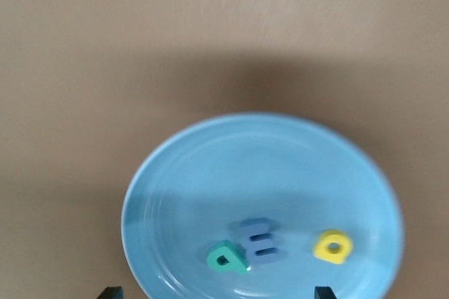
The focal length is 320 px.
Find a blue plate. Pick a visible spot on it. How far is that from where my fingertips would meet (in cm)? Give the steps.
Where the fingertips would meet: pixel (220, 294), depth ≈ 16.4 cm
Blue plate: pixel (283, 169), depth ≈ 22.9 cm
Ahead = object depth − fingertip depth = 22.9 − 16.4 = 6.5 cm
Right of the fingertips ≈ 4.1 cm
Down from the fingertips ≈ -6.3 cm
Straight-line distance = √(ahead² + right² + down²) = √(6.5² + 4.1² + (-6.3)²) = 9.9 cm
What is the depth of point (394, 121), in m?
0.216
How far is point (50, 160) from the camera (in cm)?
25.0
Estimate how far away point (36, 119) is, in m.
0.238
